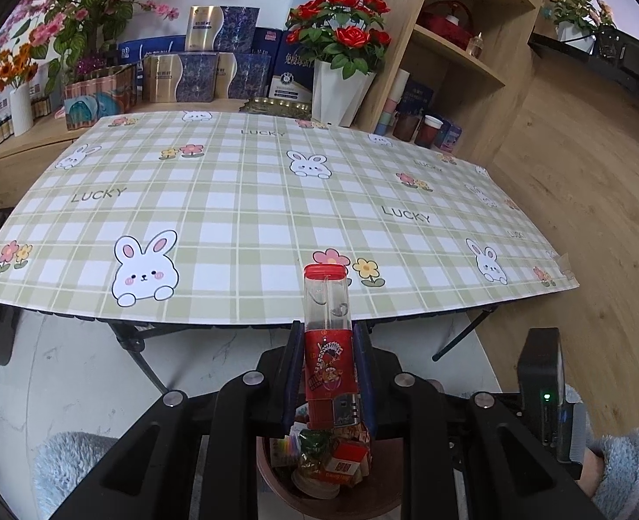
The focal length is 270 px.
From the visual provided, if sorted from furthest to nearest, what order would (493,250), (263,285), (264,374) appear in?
(493,250)
(263,285)
(264,374)

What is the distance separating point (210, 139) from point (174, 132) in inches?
3.63

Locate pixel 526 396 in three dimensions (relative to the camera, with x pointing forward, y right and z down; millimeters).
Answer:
(117, 132, 89)

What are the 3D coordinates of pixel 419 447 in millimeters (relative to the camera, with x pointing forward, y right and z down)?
(48, 23, 44)

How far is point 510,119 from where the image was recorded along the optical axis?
69.6 cm

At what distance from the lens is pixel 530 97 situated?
23.69 inches

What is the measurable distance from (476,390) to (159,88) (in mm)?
1453

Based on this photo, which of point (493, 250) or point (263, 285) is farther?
point (493, 250)

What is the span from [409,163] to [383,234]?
1.082 feet

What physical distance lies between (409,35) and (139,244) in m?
0.75

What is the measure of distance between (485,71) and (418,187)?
571 mm

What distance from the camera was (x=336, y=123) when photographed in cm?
70.8

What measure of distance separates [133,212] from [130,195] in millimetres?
40

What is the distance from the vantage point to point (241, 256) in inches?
10.46

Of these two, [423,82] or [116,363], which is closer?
[116,363]

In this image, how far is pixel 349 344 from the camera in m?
0.12

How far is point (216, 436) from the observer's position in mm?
52

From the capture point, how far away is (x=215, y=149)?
1.344 ft

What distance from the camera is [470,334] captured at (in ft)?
2.99

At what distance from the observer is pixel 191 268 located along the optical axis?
0.24 m

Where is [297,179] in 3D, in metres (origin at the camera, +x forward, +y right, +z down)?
(0.396, -0.034, -0.122)

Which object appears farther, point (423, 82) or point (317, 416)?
point (423, 82)

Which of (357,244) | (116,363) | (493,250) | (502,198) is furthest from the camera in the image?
(502,198)
